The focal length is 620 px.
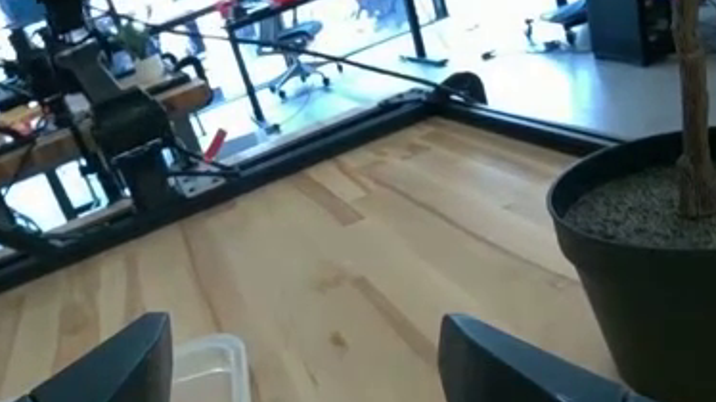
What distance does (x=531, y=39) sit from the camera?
4034 mm

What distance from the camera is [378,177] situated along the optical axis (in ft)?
2.214

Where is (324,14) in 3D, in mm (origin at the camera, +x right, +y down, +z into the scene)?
(-213, -1114, 3819)

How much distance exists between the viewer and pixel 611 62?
3506mm

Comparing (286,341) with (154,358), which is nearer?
(154,358)

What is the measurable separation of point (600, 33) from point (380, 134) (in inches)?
124.41

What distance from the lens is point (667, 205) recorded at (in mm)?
307

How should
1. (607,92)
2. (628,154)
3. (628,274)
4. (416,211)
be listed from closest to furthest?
(628,274), (628,154), (416,211), (607,92)

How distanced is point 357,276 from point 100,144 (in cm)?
34.8

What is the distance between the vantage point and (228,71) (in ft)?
11.925

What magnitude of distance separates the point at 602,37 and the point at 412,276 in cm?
347.5

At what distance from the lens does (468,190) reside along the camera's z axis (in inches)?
22.96

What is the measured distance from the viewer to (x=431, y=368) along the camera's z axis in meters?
0.369

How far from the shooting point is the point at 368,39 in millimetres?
3933

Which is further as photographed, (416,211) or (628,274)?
(416,211)

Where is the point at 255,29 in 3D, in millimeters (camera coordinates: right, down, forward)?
(-615, -1014, 3718)

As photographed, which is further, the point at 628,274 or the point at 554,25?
the point at 554,25

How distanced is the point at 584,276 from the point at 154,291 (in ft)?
1.308

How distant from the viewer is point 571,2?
12.676 feet

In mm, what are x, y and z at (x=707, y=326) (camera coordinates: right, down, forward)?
(135, 50, 264)

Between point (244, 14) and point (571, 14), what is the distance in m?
1.880

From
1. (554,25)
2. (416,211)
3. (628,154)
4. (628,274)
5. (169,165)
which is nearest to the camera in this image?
(628,274)

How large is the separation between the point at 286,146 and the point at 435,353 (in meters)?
0.481
